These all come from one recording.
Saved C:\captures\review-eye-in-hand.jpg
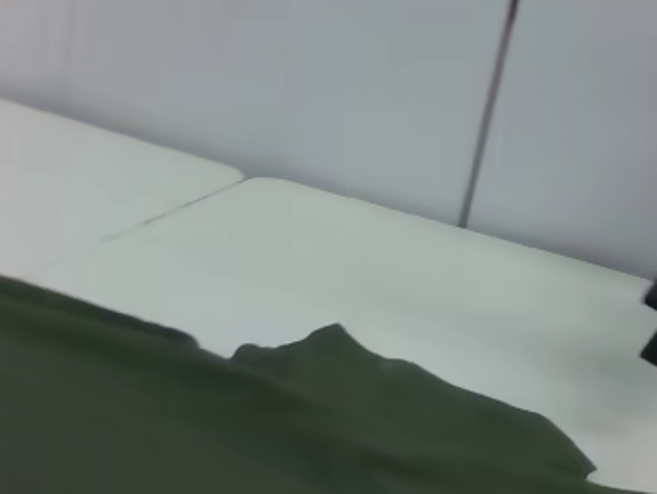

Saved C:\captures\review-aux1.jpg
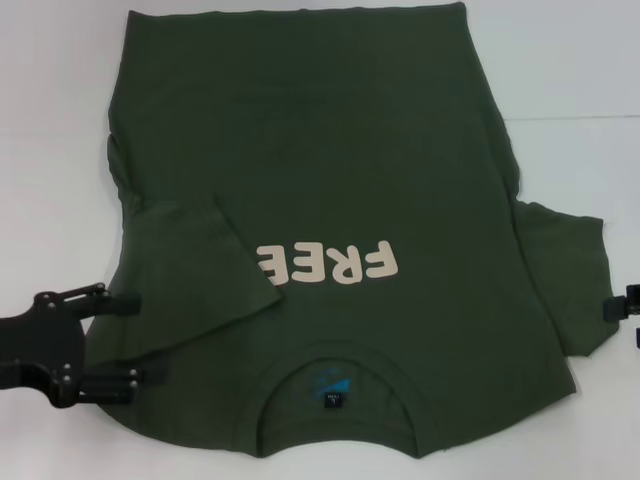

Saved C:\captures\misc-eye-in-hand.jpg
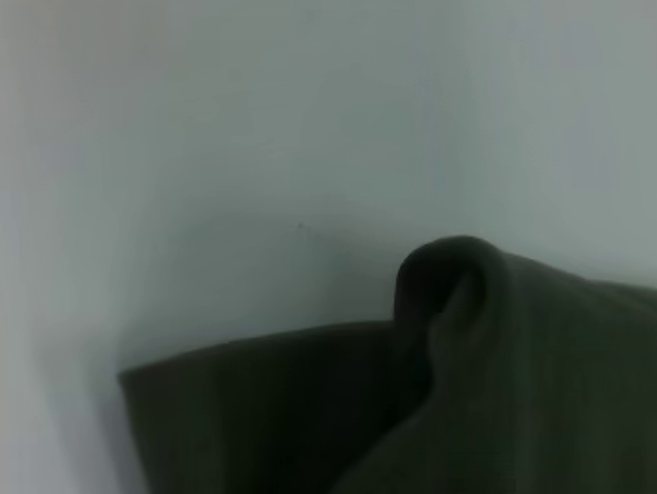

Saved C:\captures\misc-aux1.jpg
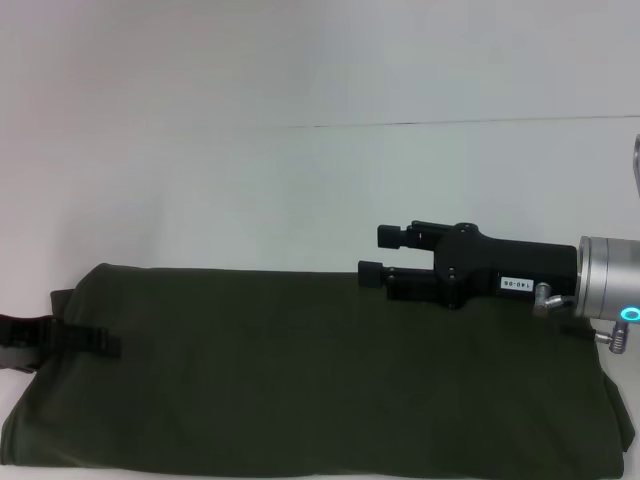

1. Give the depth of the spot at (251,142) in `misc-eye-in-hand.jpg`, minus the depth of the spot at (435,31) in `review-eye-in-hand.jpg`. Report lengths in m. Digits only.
-0.679
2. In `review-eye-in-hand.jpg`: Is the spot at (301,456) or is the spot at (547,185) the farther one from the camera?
spot at (547,185)
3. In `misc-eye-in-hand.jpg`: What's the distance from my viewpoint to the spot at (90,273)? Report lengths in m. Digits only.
0.190
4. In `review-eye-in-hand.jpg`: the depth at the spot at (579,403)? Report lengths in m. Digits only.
0.655
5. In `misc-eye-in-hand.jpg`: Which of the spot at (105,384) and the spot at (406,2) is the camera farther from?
spot at (406,2)
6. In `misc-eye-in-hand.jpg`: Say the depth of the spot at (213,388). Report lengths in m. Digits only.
0.193
